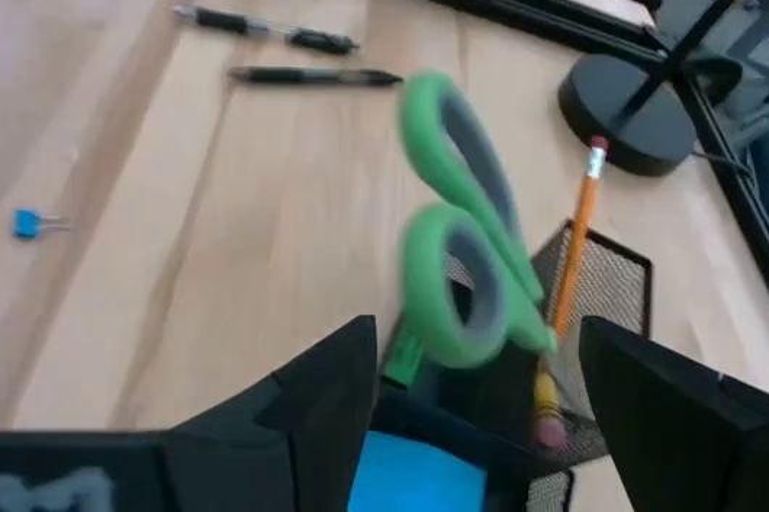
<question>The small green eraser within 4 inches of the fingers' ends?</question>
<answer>No</answer>
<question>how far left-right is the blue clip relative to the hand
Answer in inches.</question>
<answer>8.7 inches to the left or so.</answer>
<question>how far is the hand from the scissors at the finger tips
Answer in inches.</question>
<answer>Looks like 1.7 inches.</answer>
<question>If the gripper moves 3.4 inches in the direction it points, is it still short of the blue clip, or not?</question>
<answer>Yes</answer>
